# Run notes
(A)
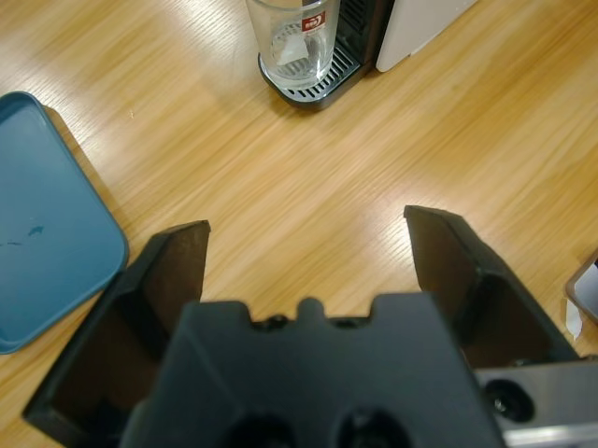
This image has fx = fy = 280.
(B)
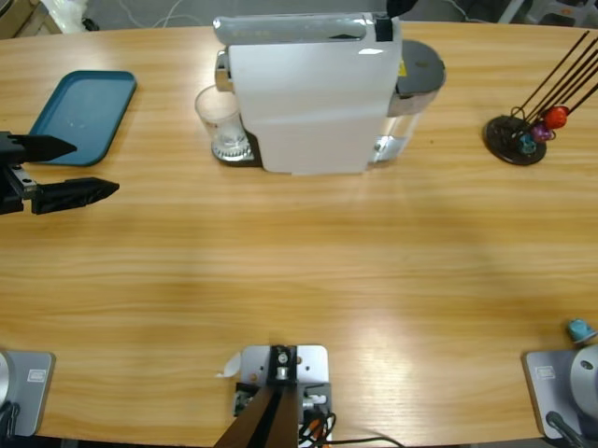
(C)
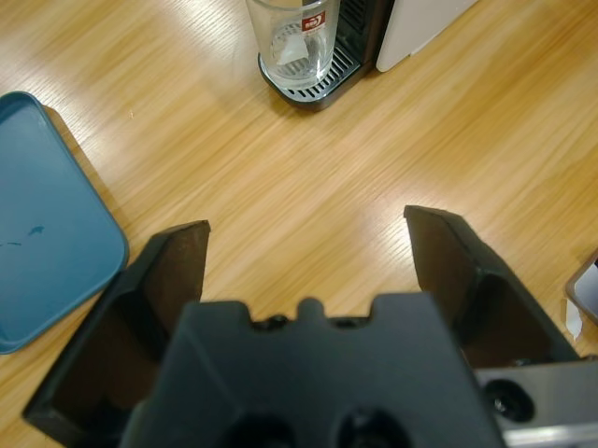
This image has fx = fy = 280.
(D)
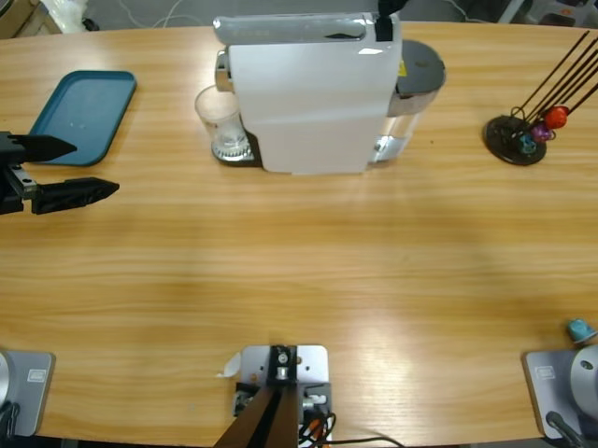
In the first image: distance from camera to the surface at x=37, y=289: 27 cm
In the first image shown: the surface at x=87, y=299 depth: 26 cm
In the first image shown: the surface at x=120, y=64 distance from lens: 29 cm
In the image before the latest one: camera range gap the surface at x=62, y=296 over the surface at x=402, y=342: 22 cm
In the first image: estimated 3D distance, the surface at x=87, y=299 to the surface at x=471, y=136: 41 cm
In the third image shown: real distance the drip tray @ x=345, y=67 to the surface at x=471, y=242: 24 cm
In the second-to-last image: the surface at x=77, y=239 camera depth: 27 cm
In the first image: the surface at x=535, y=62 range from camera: 29 cm
